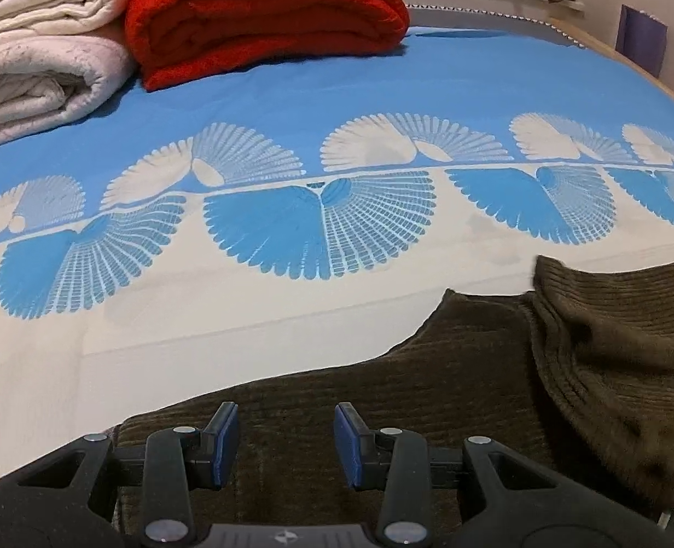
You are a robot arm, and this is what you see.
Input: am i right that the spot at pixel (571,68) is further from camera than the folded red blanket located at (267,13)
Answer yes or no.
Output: Yes.
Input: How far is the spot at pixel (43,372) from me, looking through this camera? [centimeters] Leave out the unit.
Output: 30.8
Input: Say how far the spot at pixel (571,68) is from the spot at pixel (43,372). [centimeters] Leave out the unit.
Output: 126.1
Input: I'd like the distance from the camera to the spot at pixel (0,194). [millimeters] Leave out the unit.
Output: 518
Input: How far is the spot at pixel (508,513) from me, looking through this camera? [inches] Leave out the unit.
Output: 2.4
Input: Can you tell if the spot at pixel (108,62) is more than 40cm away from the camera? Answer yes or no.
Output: Yes.
